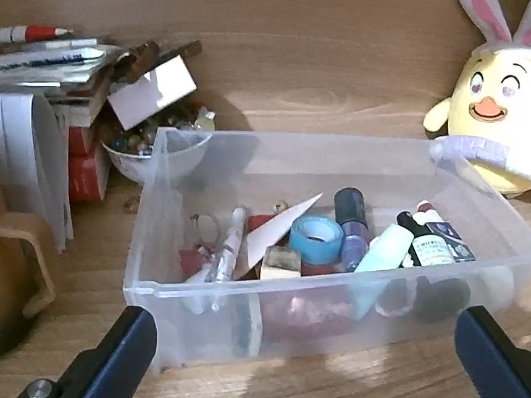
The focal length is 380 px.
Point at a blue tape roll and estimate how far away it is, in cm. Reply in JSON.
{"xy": [314, 236], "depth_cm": 29.8}
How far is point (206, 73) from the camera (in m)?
0.369
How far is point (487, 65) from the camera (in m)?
0.374
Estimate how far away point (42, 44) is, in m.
0.257
